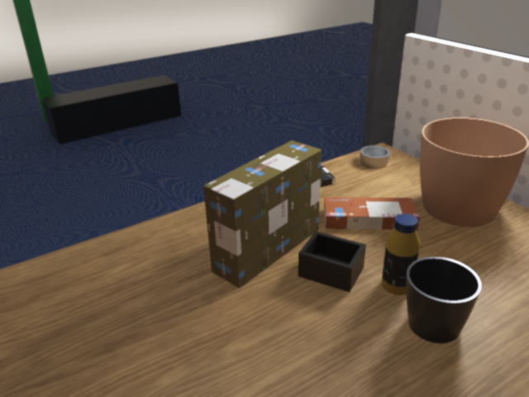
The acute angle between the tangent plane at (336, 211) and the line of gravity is 90 deg.
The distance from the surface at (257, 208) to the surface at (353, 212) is 23 centimeters.
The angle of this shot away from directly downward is 60 deg.
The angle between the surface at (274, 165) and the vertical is 90 deg.
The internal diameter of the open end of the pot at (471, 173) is 16 centimeters.
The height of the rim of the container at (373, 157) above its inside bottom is 2 centimeters.
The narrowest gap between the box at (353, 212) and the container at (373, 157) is 16 centimeters.
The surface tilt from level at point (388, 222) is 90 deg.
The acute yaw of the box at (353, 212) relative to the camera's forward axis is 86 deg.
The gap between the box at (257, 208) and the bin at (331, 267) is 3 centimeters.
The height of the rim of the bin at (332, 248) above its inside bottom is 4 centimeters.
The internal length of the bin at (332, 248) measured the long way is 7 centimeters.
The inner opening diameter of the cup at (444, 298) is 8 centimeters.
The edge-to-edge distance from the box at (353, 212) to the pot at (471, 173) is 2 centimeters.
